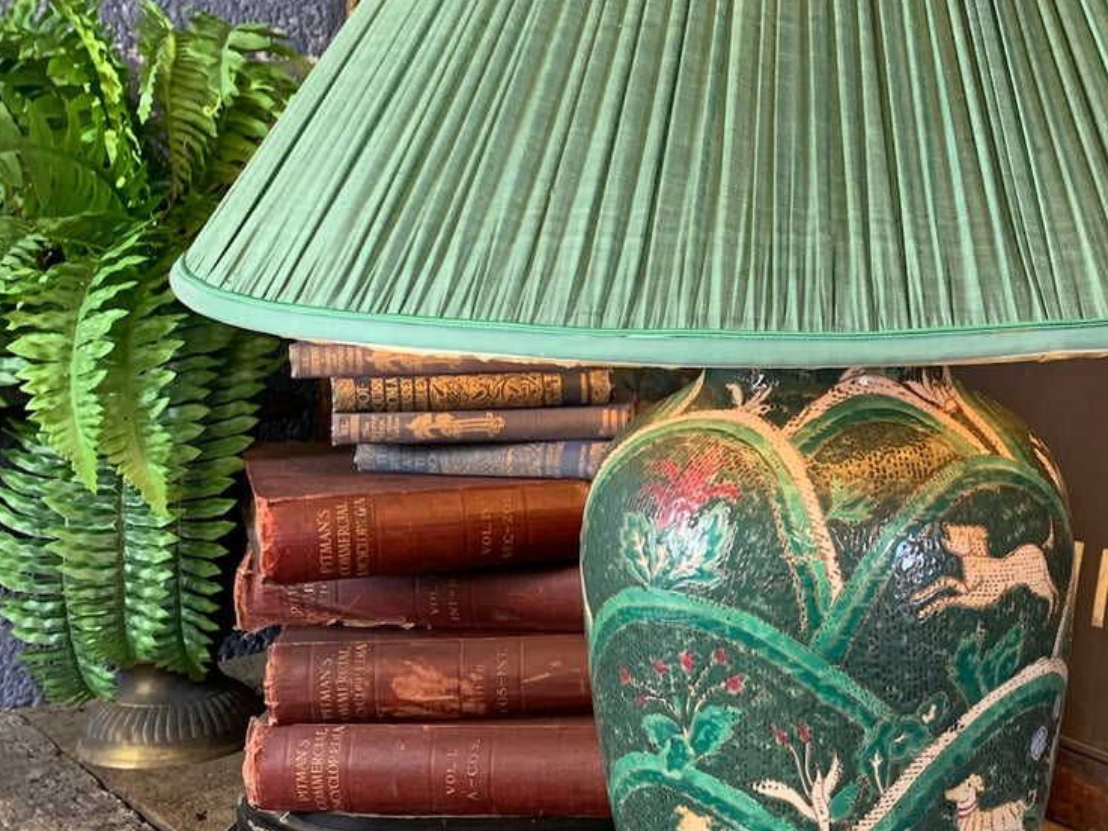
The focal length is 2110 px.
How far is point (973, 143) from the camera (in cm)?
68.3
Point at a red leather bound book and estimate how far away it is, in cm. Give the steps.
Pixel: (432, 767)
Edges: (246, 767), (599, 771)
Apparent size = √((599 − 246)² + (771 − 767)²) = 353 px
Real size ≈ 18.9 cm
Depth = focal length × real size ÷ apparent size = 2110 × 18.9 ÷ 353 = 113.0 cm
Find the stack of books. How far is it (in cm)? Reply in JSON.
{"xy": [428, 634], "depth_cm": 117.8}
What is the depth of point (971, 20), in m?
0.70
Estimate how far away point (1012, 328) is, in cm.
66.2
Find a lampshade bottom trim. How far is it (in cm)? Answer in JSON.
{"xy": [842, 348], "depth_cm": 65.8}
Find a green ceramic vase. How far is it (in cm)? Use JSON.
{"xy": [828, 733], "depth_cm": 82.9}
